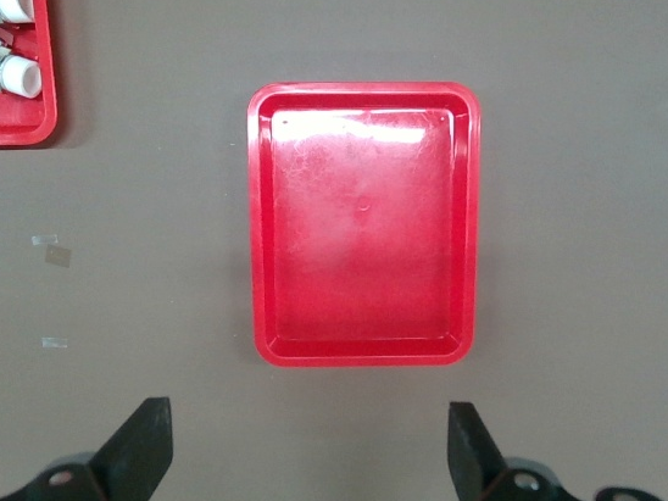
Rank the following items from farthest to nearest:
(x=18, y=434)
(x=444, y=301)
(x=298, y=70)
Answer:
(x=18, y=434) → (x=444, y=301) → (x=298, y=70)

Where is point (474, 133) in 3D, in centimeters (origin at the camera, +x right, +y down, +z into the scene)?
(15.9, -13.3, 52.7)

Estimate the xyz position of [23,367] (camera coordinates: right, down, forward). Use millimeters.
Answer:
(-396, 149, 610)

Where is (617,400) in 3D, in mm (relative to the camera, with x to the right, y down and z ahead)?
(369, 195, 605)

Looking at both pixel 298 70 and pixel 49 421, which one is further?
pixel 49 421

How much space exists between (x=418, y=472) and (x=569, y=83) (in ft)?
1.723

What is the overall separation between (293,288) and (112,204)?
0.242 metres

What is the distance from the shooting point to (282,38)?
543 millimetres

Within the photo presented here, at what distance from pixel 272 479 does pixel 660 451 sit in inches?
20.25

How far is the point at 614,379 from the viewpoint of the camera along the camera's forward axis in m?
0.600

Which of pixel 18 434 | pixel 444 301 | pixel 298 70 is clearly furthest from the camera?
pixel 18 434

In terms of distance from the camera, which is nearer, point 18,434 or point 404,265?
point 404,265

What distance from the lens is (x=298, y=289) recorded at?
0.587 metres

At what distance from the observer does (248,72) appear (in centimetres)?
55.0

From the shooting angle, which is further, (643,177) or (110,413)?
(110,413)

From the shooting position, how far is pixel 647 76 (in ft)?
1.780

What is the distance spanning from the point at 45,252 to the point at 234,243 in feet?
0.771

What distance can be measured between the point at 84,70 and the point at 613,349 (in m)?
0.736

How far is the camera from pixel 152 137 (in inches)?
22.19

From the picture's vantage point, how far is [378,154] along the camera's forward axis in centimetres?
55.9

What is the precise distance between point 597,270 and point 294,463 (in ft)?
1.515

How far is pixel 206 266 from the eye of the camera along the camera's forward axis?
58.7cm

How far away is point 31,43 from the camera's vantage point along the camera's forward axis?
544 millimetres
